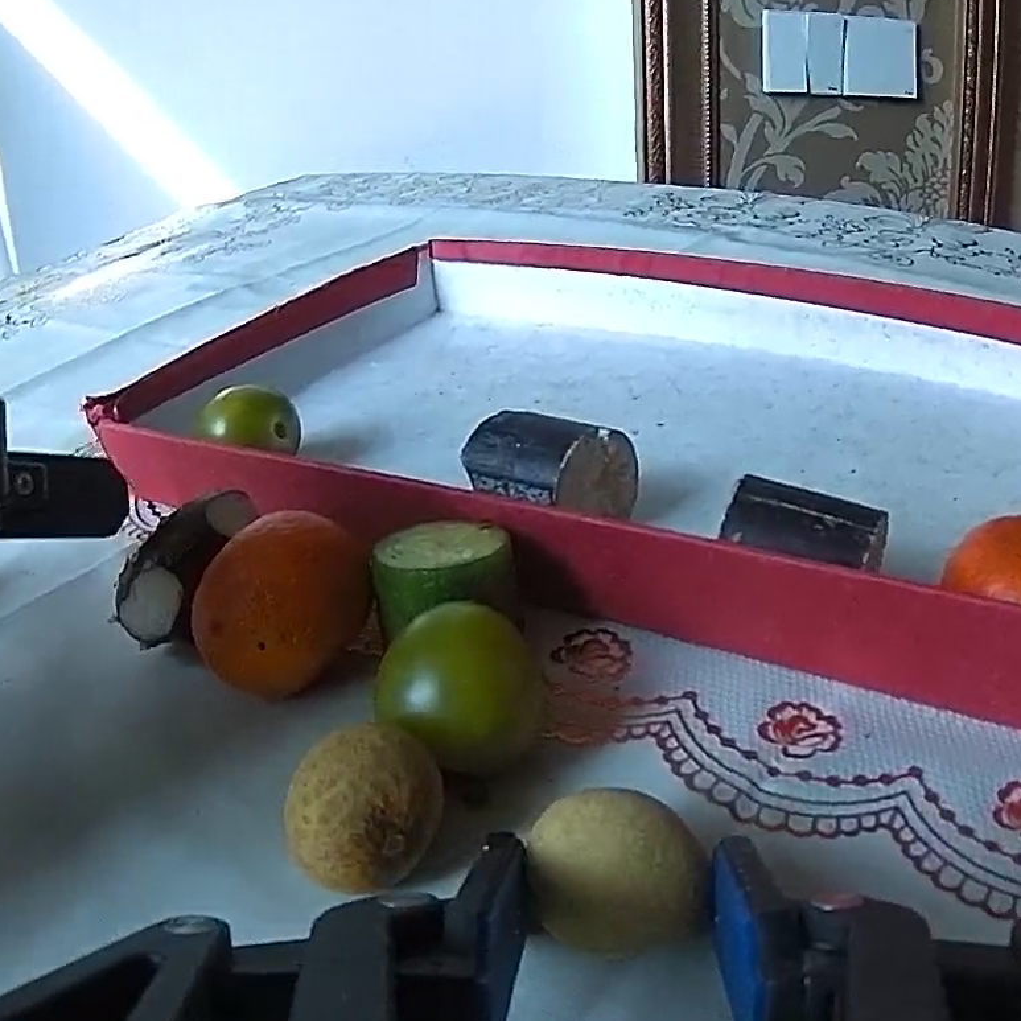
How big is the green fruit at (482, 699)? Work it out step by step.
Real size ≈ 3.3 cm
Opposite edges: (399, 635), (535, 739)
Size in pixels = √((535 - 399)² + (739 - 635)²) = 171 px
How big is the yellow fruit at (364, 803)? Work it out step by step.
Real size ≈ 3.2 cm
Opposite edges: (323, 886), (401, 731)
Size in pixels = √((401 - 323)² + (886 - 731)²) = 174 px
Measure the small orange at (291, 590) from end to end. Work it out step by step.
Real size ≈ 4.4 cm
Opposite edges: (212, 670), (349, 532)
Size in pixels = √((349 - 212)² + (670 - 532)²) = 194 px
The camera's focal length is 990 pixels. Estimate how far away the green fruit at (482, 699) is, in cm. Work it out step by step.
Distance from the camera = focal length × real size / size in pixels = 990 × 3.3 / 171 = 19.1 cm
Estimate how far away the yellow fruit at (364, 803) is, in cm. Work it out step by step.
Distance from the camera = focal length × real size / size in pixels = 990 × 3.2 / 174 = 18.2 cm
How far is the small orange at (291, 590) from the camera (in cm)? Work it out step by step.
Distance from the camera = focal length × real size / size in pixels = 990 × 4.4 / 194 = 22.5 cm
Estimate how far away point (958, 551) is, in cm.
21.4
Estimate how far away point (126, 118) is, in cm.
83.6
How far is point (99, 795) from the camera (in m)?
0.19
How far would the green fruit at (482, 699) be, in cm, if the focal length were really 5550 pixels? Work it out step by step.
Distance from the camera = focal length × real size / size in pixels = 5550 × 3.3 / 171 = 107.1 cm
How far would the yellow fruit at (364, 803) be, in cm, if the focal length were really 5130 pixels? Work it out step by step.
Distance from the camera = focal length × real size / size in pixels = 5130 × 3.2 / 174 = 94.3 cm
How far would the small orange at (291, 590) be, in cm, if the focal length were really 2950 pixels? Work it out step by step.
Distance from the camera = focal length × real size / size in pixels = 2950 × 4.4 / 194 = 66.9 cm
